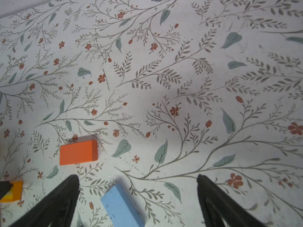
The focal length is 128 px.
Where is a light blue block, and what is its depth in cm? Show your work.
Location: (121, 208)
Edges: (109, 216), (132, 203)
Apparent span = sqrt((132 - 109)**2 + (216 - 203)**2) = 26 px
Real span ~ 3.4 cm
Distance from the camera = focal length * real span / apparent span = 128 * 3.4 / 26 = 16.7 cm
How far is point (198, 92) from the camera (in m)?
0.186
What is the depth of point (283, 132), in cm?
15.1
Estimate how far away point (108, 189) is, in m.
0.189
